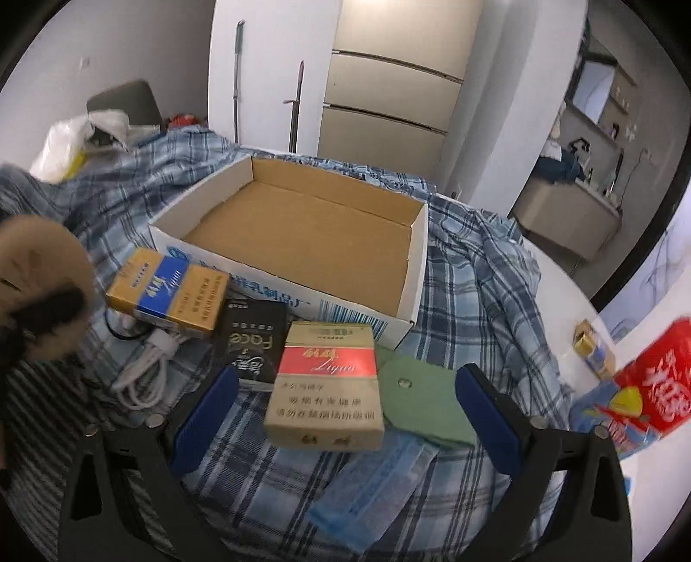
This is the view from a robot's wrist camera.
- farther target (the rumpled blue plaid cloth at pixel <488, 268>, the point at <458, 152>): point at <458, 152>
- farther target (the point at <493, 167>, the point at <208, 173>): point at <493, 167>
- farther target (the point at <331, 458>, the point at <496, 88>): point at <496, 88>
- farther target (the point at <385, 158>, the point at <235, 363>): point at <385, 158>
